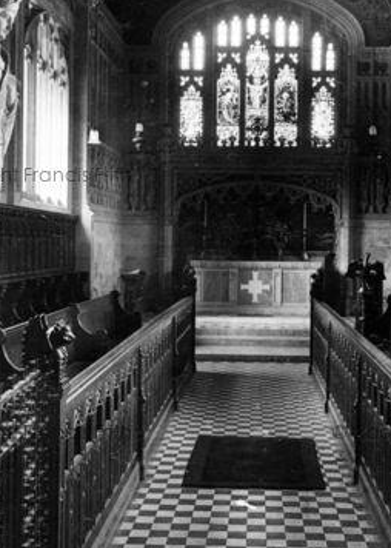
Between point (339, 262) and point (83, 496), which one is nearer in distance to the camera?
point (83, 496)

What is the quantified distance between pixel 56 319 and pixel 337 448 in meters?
3.06

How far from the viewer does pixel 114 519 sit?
6.35 meters

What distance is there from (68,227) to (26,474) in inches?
382

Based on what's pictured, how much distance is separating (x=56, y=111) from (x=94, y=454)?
880 cm

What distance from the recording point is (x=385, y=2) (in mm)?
17018

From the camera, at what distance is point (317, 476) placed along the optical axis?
748 cm

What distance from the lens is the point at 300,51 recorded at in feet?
58.0

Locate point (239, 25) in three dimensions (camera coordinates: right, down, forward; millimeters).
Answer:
(937, -5347, 17724)

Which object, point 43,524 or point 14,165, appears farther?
point 14,165

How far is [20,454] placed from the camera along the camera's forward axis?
4187 mm

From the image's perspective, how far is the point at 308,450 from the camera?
8314mm

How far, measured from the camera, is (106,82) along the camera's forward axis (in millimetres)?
16298

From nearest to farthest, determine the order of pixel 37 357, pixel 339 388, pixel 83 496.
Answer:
pixel 37 357 → pixel 83 496 → pixel 339 388

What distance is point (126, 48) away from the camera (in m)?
17.7

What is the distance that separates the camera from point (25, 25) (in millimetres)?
11219

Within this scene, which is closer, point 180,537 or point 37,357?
point 37,357

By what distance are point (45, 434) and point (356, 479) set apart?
3728mm

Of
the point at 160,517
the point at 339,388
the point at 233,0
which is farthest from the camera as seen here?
the point at 233,0

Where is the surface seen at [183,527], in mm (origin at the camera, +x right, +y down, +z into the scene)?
(-78, 1820, 6394)

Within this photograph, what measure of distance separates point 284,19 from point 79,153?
627 cm

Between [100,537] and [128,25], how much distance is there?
45.0ft

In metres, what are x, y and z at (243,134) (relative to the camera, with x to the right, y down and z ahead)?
(1.04, -2.99, 17.92)
